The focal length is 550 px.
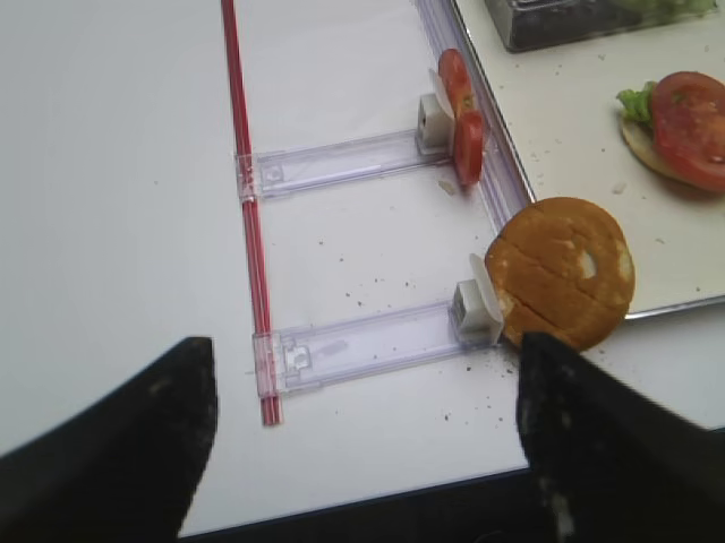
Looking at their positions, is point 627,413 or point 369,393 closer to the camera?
point 627,413

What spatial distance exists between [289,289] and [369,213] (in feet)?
0.251

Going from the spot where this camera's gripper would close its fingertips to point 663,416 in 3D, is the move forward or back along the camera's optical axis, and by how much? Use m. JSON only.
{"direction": "back", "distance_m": 0.039}

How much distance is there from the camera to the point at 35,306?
0.365 meters

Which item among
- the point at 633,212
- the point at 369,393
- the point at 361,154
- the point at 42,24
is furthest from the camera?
the point at 42,24

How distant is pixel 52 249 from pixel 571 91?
38.9 cm

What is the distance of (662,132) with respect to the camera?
14.14 inches

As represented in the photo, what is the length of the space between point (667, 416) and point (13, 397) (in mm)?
367

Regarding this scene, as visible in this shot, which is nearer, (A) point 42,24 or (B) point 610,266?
(B) point 610,266

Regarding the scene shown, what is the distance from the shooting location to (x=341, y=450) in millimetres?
311

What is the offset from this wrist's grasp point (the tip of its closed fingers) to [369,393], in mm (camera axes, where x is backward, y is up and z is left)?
(-203, -59, -2)

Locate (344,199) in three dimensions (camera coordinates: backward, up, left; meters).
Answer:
(-0.389, 0.032, 0.013)

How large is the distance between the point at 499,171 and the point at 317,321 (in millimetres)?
164

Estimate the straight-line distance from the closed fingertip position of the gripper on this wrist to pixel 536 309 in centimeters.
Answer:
20.5

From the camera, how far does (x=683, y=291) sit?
339 mm

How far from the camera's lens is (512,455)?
30.4 centimetres

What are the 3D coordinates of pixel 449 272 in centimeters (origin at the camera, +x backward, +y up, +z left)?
(-35.8, -1.8, -5.5)

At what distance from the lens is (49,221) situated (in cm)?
39.6

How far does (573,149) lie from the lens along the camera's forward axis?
39.4 cm

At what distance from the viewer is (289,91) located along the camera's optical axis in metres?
0.441

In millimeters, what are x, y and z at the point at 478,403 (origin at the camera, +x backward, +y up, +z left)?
(-318, -91, -65)

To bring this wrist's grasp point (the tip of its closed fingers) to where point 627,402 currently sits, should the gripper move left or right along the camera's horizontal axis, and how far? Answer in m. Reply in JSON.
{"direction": "right", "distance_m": 0.040}

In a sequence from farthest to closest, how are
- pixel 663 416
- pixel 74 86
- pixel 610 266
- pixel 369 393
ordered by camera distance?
1. pixel 74 86
2. pixel 369 393
3. pixel 610 266
4. pixel 663 416

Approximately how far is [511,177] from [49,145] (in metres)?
0.347

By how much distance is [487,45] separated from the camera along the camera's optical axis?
447 millimetres

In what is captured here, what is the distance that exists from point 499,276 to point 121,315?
0.781ft
